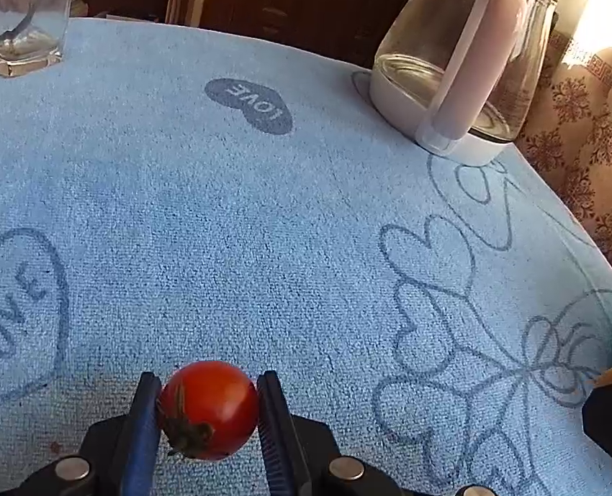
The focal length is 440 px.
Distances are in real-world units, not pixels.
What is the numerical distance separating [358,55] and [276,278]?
1.923m

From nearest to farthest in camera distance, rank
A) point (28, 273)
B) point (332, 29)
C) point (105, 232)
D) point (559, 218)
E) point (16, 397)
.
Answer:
point (16, 397), point (28, 273), point (105, 232), point (559, 218), point (332, 29)

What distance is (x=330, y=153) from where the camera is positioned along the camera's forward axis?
29.4 centimetres

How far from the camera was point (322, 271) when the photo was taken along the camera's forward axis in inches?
8.23

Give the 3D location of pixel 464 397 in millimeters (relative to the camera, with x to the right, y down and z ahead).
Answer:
(76, 66, 187)

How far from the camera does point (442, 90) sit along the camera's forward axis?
1.002ft

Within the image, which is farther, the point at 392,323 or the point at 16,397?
the point at 392,323

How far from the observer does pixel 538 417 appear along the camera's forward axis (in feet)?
0.641

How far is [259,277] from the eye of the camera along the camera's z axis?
0.631 ft

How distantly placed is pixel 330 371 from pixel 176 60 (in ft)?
0.914

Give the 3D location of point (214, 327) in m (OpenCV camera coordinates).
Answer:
(-0.035, 0.031, 0.166)

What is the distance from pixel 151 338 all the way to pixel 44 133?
14.3cm

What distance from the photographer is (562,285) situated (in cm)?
29.5

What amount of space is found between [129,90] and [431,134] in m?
0.236

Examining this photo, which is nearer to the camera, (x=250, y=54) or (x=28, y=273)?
(x=28, y=273)

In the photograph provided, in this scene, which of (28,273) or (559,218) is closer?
(28,273)

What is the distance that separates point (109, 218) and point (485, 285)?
0.211 m

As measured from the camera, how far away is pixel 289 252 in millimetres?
209

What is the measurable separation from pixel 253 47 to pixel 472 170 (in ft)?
0.761

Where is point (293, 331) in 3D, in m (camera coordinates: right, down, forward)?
(-0.005, 0.034, 0.180)

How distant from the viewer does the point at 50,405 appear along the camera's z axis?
0.119 meters

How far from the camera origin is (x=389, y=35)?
0.382 meters

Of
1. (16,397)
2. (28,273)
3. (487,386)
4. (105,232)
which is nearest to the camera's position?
(16,397)
